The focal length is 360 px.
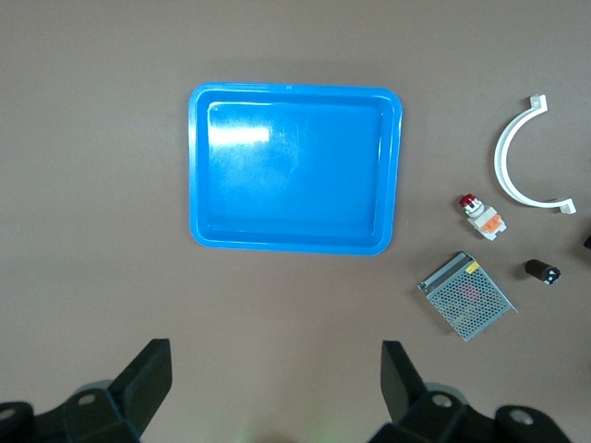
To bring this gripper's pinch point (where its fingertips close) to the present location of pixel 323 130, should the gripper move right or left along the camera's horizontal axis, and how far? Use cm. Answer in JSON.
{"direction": "right", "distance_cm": 5.2}

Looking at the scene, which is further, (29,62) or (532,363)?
(532,363)

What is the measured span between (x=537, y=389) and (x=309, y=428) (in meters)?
0.432

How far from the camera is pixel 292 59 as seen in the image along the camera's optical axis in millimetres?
569

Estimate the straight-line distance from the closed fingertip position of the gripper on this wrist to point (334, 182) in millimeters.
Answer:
463

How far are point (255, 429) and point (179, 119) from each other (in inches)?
23.35

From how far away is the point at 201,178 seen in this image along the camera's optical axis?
59.5 centimetres

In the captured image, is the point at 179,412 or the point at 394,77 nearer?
the point at 394,77

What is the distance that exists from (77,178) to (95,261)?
0.150 metres

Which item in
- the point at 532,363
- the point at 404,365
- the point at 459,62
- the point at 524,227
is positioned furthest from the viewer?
the point at 532,363

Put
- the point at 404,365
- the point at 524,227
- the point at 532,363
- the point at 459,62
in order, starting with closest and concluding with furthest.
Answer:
the point at 404,365, the point at 459,62, the point at 524,227, the point at 532,363

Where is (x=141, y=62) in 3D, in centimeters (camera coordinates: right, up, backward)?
(-25.5, 26.6, -57.8)

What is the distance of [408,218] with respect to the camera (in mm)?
609

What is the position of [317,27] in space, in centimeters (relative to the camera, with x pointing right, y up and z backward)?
(2.9, 31.2, -56.0)

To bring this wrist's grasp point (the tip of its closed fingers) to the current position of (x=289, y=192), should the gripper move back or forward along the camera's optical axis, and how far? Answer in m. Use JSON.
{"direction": "forward", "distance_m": 0.443}

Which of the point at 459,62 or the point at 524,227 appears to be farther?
the point at 524,227

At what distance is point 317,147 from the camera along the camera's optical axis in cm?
59.2

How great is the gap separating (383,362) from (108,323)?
2.153 ft

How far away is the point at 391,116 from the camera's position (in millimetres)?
557

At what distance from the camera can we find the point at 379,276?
0.628 m

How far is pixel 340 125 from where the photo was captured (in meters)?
0.585

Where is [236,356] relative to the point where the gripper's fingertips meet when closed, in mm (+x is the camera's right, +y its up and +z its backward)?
(-104, -182, -500)

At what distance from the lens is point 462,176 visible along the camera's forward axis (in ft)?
1.946

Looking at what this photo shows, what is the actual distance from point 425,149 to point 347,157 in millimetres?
128

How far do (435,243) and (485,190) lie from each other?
4.69 inches

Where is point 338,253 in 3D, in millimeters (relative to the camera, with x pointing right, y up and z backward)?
(66, -46, -594)

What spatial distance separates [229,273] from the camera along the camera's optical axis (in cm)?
63.6
